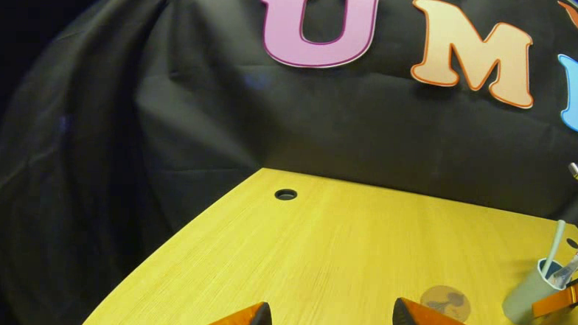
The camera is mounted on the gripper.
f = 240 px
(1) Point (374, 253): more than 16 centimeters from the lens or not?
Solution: yes
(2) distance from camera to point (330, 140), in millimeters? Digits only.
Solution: 604
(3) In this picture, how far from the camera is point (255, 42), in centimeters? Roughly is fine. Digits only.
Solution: 55
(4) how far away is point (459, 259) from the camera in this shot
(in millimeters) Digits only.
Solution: 328
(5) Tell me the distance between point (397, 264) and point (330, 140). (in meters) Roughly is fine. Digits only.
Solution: 0.38
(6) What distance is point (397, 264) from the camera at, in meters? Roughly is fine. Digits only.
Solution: 0.34
